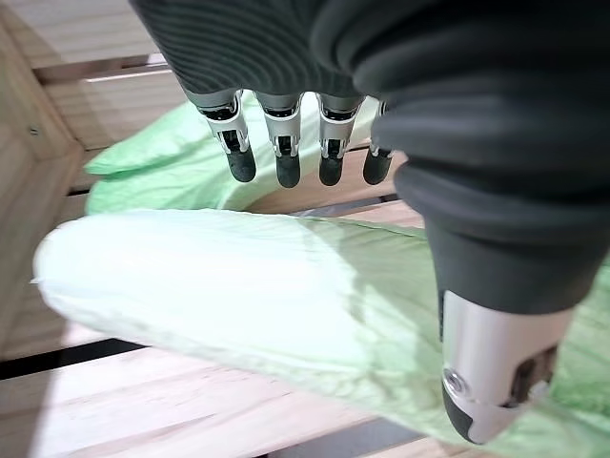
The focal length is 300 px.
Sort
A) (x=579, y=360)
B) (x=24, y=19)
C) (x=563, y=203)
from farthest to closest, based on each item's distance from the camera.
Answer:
(x=24, y=19)
(x=579, y=360)
(x=563, y=203)

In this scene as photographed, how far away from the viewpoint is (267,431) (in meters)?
0.166

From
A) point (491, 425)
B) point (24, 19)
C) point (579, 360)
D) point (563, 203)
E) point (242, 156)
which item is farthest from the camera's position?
point (24, 19)

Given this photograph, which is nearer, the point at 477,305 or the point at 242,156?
the point at 477,305

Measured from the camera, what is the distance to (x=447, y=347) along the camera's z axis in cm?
7.4

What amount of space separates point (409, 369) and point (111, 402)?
0.178m

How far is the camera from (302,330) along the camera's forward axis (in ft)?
0.387

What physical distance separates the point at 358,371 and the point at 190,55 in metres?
0.112

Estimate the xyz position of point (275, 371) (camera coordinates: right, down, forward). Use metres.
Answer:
(-0.016, 0.054, 0.129)

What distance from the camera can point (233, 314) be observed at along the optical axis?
0.400 ft

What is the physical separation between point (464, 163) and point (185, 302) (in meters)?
0.112

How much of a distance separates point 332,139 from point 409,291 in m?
0.076

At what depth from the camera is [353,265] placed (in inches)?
4.75

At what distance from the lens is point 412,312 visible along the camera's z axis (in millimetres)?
112

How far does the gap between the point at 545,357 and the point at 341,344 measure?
66 millimetres

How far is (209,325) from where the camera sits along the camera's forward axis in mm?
124

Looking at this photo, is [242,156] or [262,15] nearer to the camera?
[262,15]

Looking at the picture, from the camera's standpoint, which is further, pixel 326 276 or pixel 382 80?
pixel 326 276

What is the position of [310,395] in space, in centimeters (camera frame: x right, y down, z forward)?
(-0.2, 8.8, 17.7)

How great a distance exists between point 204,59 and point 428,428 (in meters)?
0.145

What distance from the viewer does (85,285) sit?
118mm

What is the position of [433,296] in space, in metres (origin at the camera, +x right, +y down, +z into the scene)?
(0.046, 0.019, 0.114)

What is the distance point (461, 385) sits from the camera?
74mm
